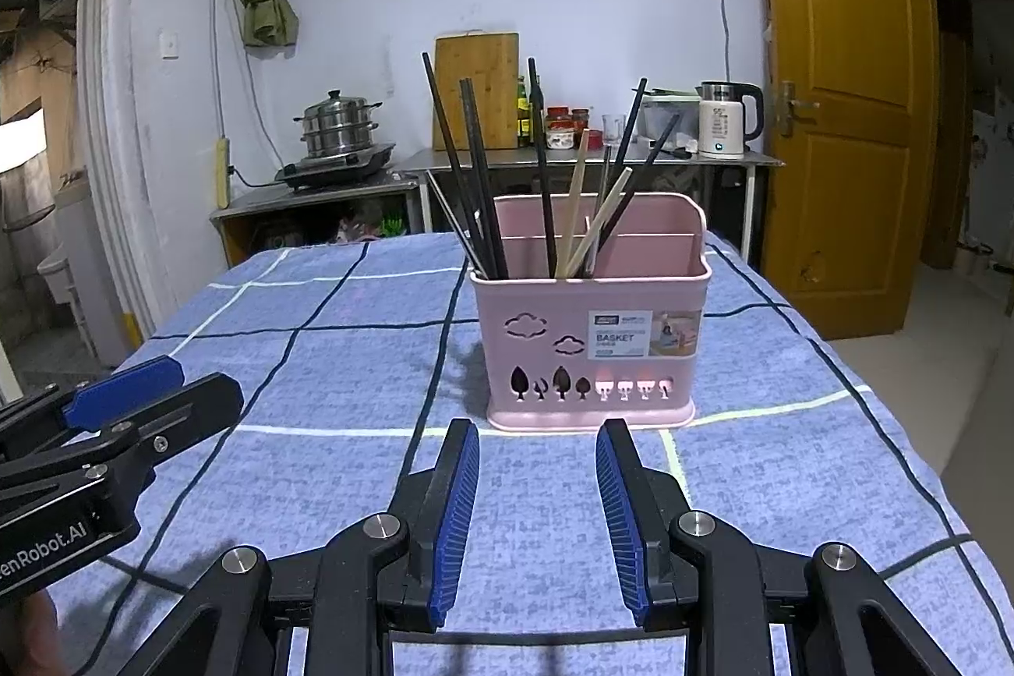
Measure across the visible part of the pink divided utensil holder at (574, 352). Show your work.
Actual size ≈ 13.6 cm
Opposite edges: (478, 314), (702, 309)
Size in the image = √((702 − 478)² + (314 − 309)²) = 224 px
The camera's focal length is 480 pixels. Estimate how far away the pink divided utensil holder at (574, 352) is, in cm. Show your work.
Depth = focal length × actual size / size in the image = 480 × 13.6 / 224 = 29.1 cm
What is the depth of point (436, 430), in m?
0.322
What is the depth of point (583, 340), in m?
0.293
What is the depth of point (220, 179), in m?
1.291
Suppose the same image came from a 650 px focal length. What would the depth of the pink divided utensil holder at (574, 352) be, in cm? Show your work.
Depth = focal length × actual size / size in the image = 650 × 13.6 / 224 = 39.5 cm
